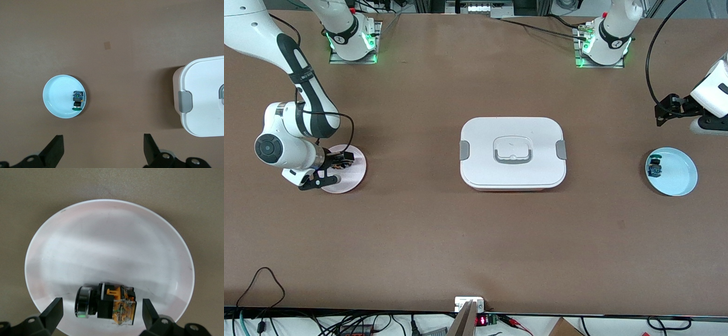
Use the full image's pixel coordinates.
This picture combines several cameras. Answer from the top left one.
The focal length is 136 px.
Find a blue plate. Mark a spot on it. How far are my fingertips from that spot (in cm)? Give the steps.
Where the fingertips would meet: at (104, 136), depth ≈ 16.4 cm
Blue plate: at (60, 98), depth ≈ 58.1 cm
Forward = object depth - fingertip depth = 58.1 - 16.4 = 41.7 cm
Right of the fingertips ≈ -21.8 cm
Down from the fingertips ≈ -0.6 cm
Distance = √(forward² + right² + down²) = √(41.7² + (-21.8)² + (-0.6)²) = 47.1 cm
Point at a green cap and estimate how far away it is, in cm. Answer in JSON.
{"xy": [77, 100], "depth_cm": 54.2}
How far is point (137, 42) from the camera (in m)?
0.528
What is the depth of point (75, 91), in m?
0.553
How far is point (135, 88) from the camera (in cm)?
55.2
